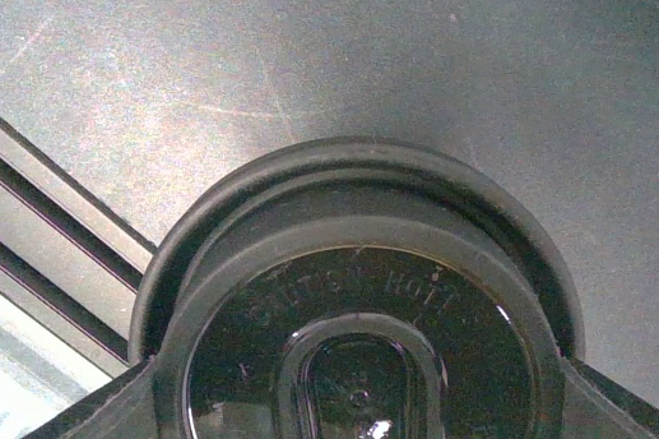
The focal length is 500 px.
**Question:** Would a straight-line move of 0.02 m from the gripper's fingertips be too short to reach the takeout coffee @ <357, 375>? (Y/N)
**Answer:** N

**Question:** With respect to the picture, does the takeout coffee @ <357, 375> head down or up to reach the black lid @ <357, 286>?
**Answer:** up

